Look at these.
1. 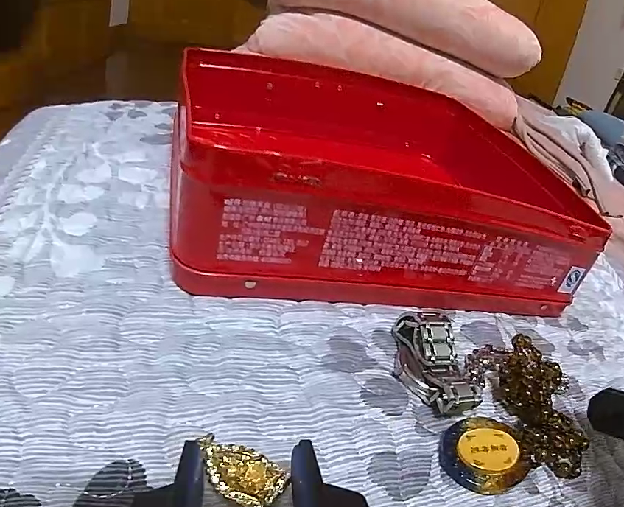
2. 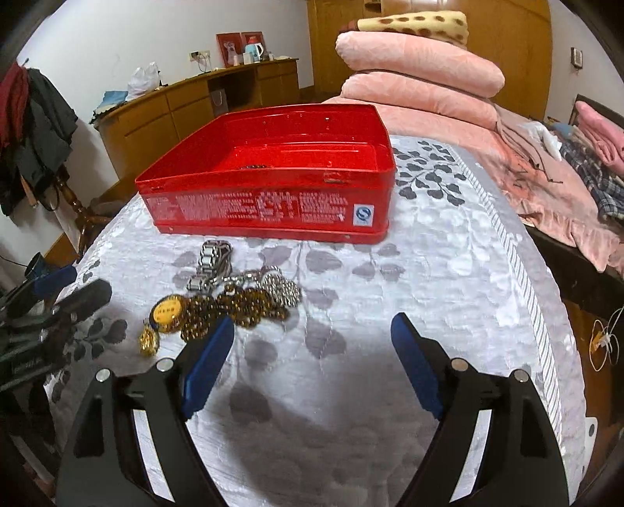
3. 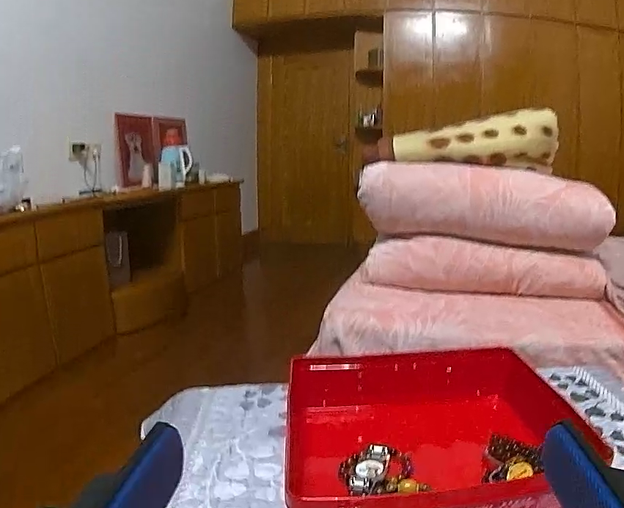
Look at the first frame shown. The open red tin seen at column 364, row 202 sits 18 cm from the camera.
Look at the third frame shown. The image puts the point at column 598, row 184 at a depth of 297 cm.
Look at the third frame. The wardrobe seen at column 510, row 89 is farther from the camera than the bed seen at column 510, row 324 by 217 cm.
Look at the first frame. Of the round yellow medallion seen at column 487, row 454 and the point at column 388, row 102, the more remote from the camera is the point at column 388, row 102.
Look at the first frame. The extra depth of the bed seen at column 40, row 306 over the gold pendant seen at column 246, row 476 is 4 cm.
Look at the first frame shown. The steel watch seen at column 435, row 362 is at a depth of 18 cm.
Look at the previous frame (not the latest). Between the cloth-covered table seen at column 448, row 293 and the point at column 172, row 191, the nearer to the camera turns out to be the cloth-covered table seen at column 448, row 293.
